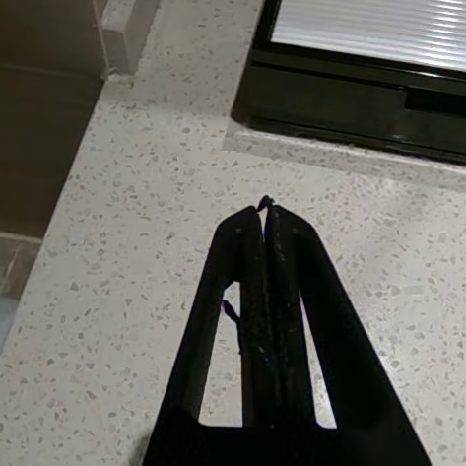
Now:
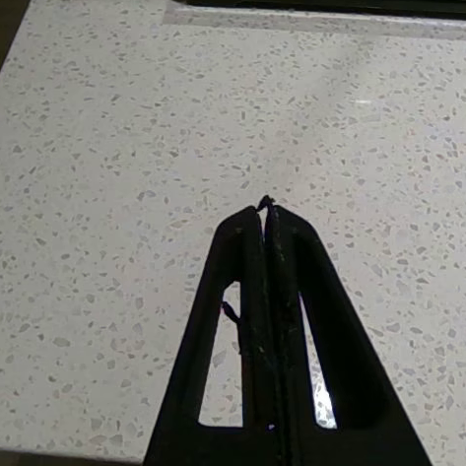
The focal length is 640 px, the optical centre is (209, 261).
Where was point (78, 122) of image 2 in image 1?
[133, 261]
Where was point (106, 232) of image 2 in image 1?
[152, 390]
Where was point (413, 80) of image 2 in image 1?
[461, 246]
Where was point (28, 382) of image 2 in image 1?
out of view
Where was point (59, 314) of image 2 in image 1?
out of view
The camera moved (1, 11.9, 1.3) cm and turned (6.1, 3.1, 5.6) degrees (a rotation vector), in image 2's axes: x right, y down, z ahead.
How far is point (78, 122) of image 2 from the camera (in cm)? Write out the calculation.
Same point in image 1: (133, 261)
Lens distortion: small
Without the rotation = (133, 261) rotated by (-6.1, -3.1, -5.6) degrees = (101, 339)
Disparity in y = 339 - 122 = 217 px
Pixels from centre = 339 - 261 = 78 px
Depth = (focal length * move down - pixels from centre * move ahead) / disparity = (640 * 11.9 - 78 * 1.3) / 217 = (7616 - 101.4) / 217 = 7514.6 / 217 = 34.6 cm
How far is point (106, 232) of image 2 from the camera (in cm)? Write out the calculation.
Same point in image 1: (152, 390)
Lens distortion: small
Without the rotation = (152, 390) rotated by (-6.1, -3.1, -5.6) degrees = (132, 471)
Disparity in y = 471 - 232 = 239 px
Pixels from centre = 471 - 261 = 210 px
Depth = (focal length * move down - pixels from centre * move ahead) / disparity = (640 * 11.9 - 210 * 1.3) / 239 = (7616 - 273) / 239 = 7343 / 239 = 30.7 cm
